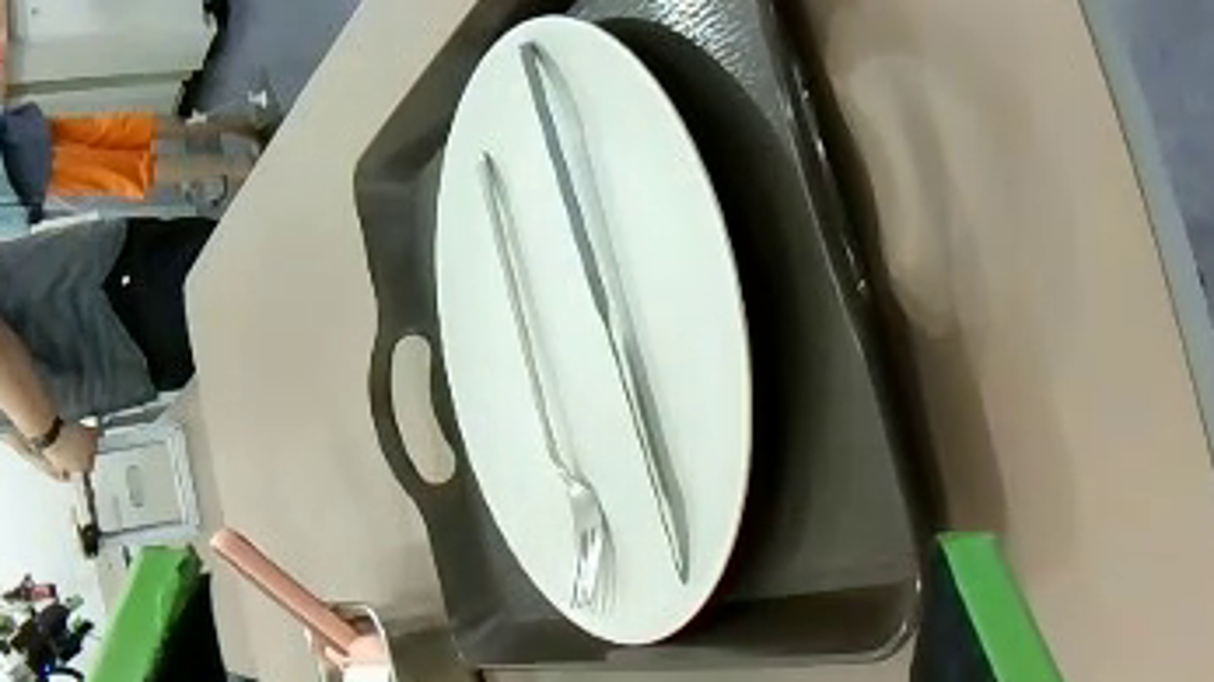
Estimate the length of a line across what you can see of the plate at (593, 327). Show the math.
Actual size ≈ 25.4 cm
Edges: (543, 20), (646, 641)
Apparent size = √((646 − 543)² + (641 − 20)²) = 629 px
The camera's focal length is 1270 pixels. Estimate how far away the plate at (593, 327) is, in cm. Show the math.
Distance from the camera = focal length × actual size / apparent size = 1270 × 25.4 / 629 = 51.3 cm
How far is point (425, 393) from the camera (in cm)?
73.0
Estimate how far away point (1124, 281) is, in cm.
30.5
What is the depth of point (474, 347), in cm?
60.8
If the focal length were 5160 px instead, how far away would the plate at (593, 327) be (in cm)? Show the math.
Distance from the camera = focal length × actual size / apparent size = 5160 × 25.4 / 629 = 208.4 cm
